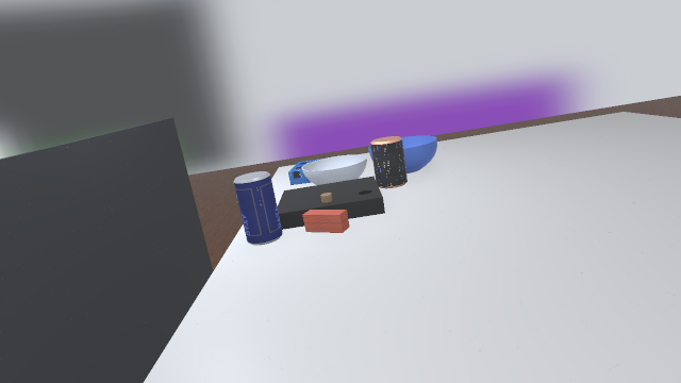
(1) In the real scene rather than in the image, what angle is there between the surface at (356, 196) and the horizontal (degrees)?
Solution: 4 degrees
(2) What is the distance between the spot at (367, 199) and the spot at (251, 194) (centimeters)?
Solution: 22.0 cm
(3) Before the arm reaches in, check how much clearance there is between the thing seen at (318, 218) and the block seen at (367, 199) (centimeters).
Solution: 1.1 cm
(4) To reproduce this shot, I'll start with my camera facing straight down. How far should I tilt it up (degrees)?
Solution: 75 degrees
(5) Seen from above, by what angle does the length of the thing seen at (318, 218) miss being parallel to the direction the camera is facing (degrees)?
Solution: 61 degrees
